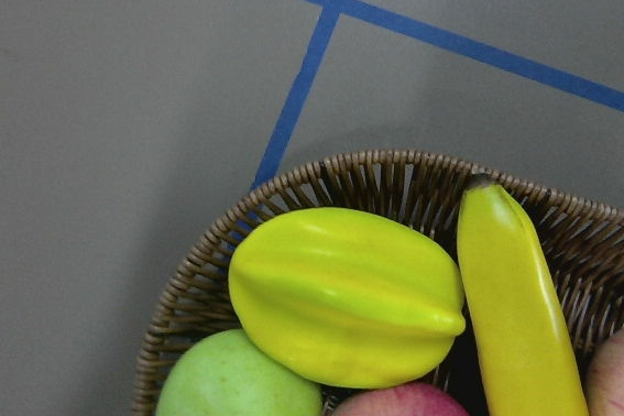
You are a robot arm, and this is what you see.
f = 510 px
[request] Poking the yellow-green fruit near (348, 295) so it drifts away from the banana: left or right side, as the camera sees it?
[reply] right
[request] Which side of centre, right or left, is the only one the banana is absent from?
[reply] left
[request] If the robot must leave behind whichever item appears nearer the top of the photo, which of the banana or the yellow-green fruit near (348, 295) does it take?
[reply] the banana
